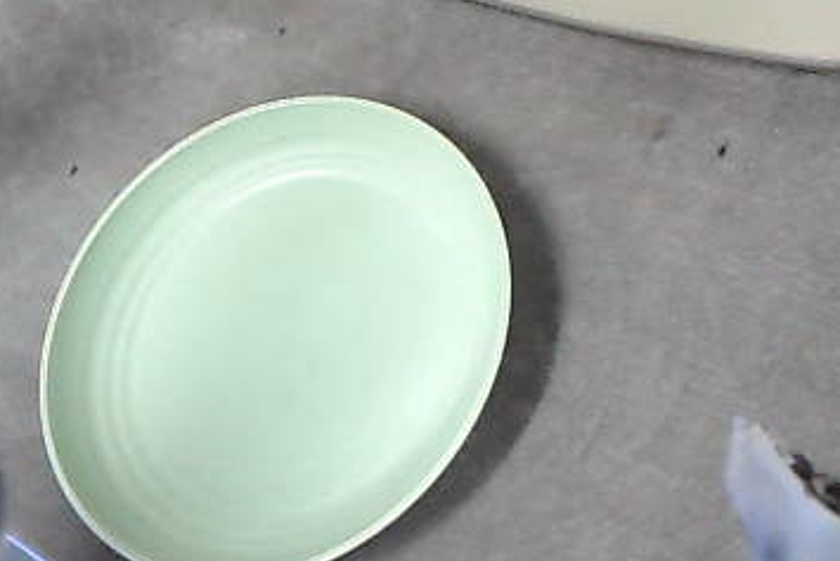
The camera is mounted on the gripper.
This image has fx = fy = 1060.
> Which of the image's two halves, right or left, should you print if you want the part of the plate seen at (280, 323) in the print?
left
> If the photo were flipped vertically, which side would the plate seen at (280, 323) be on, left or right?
left
